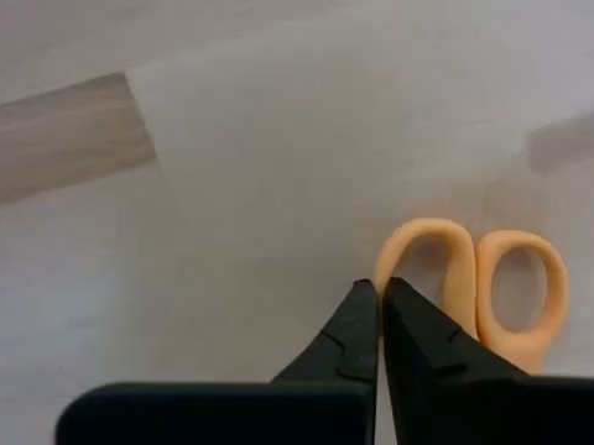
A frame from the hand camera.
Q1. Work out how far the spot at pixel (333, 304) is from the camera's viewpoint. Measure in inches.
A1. Its depth is about 4.4 in.

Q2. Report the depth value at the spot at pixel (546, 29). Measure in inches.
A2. Looks like 3.9 in.

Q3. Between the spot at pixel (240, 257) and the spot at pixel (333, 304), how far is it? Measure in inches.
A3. They're about 1.1 in apart.

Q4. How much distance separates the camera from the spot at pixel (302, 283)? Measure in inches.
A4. Roughly 4.3 in from the viewpoint.

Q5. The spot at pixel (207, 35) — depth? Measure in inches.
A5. Approximately 3.8 in.

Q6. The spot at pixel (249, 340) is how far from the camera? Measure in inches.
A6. Its depth is about 4.4 in.

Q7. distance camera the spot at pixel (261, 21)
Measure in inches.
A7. It's 3.8 in away.

